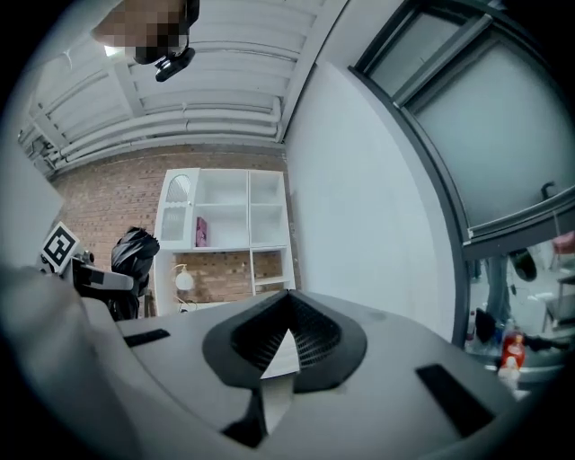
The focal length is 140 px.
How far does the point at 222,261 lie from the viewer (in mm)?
1122

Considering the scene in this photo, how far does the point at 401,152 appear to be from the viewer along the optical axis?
0.36m

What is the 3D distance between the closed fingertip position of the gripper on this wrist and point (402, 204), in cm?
49.1

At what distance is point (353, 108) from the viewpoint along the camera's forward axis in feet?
1.73

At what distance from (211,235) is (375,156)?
1255 mm

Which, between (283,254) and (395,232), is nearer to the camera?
(395,232)

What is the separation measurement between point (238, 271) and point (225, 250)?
0.29 metres

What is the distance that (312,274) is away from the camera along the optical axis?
1069 mm

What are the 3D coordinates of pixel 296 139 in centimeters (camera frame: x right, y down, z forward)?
(5.0, -92.9, 130.5)

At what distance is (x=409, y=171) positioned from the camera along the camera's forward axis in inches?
13.56

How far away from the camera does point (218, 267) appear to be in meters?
1.10

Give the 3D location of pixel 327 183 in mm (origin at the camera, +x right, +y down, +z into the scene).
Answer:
(230, -274, 828)

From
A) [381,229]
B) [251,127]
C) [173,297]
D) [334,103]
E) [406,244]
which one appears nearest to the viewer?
[406,244]

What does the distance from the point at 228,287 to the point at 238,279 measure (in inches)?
4.50

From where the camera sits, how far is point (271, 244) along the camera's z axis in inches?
38.98

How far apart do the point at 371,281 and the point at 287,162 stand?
1544 mm

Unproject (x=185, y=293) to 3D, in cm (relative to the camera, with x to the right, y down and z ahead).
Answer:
(-92.5, 58.4, 93.9)

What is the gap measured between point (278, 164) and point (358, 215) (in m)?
1.30

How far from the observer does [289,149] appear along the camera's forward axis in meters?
1.51

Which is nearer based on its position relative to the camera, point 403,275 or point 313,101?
point 403,275

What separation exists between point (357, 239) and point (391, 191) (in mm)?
267

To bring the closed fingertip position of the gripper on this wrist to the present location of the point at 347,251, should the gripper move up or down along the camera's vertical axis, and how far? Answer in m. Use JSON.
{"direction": "down", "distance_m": 0.075}

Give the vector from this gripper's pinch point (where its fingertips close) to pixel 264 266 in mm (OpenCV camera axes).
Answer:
(-245, 322, 1131)

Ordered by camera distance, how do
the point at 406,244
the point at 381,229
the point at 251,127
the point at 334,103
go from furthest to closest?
1. the point at 251,127
2. the point at 334,103
3. the point at 381,229
4. the point at 406,244

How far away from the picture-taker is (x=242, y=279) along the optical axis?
44.79 inches

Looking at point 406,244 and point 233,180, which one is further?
point 233,180

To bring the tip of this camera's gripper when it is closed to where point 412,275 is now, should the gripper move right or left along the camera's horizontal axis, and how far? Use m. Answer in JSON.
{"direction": "right", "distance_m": 0.405}
